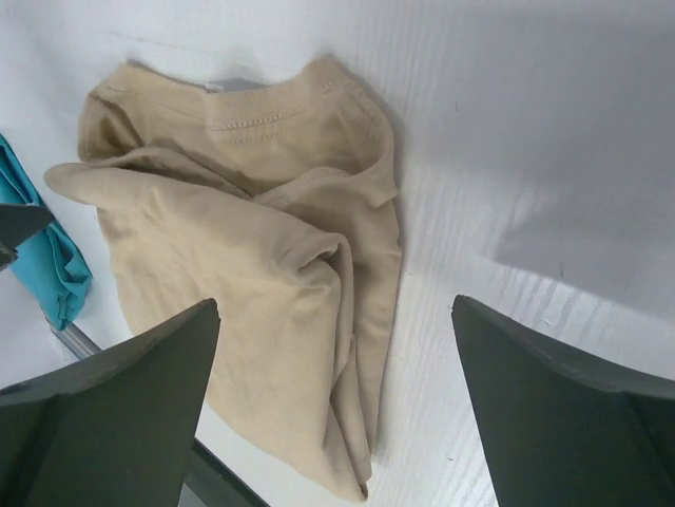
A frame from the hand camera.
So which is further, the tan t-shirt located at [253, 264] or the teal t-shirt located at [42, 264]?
I think the teal t-shirt.
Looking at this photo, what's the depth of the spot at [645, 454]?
The depth is 0.057m.
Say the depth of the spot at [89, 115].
The camera is 0.264m from the spot at [89, 115].
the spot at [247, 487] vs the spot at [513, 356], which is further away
That's the spot at [247, 487].
